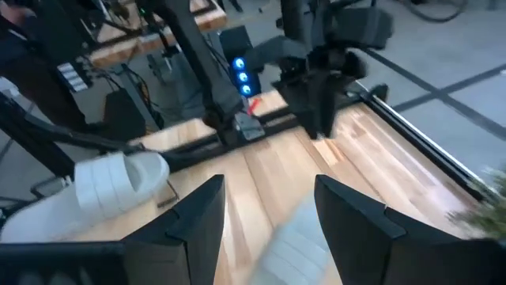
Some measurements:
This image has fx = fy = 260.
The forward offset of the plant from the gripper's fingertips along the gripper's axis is 16.1 cm.
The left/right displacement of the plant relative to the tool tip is 27.3 cm right.
